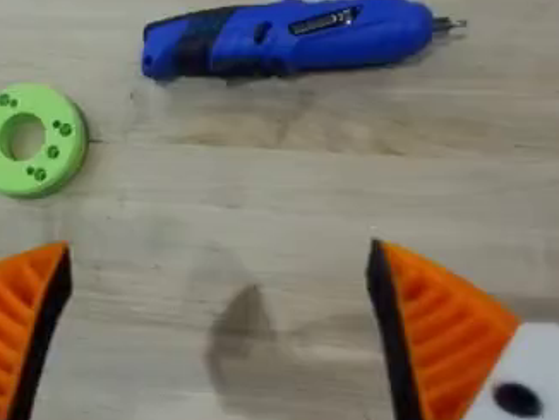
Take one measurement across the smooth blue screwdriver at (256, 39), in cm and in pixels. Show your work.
Real span ≈ 23.1 cm
Opposite edges: (143, 47), (459, 26)
Span in the image = sqrt((459 - 143)^2 + (47 - 26)^2) = 317 px
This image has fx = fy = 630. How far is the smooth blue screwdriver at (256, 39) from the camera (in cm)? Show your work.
Distance = focal length * real span / span in the image = 630 * 23.1 / 317 = 45.9 cm
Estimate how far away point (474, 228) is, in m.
0.430
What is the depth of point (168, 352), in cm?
44.5
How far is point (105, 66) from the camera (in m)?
0.495
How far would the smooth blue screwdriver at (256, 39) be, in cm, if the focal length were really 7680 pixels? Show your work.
Distance = focal length * real span / span in the image = 7680 * 23.1 / 317 = 559.6 cm
